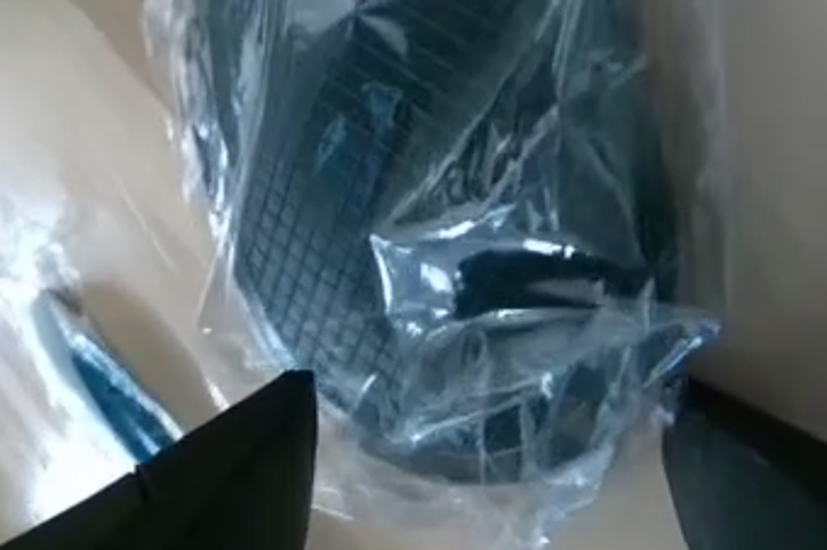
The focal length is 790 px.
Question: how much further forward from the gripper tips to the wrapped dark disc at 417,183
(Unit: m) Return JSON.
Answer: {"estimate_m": 0.010}

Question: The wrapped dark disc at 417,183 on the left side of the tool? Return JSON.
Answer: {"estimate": true}

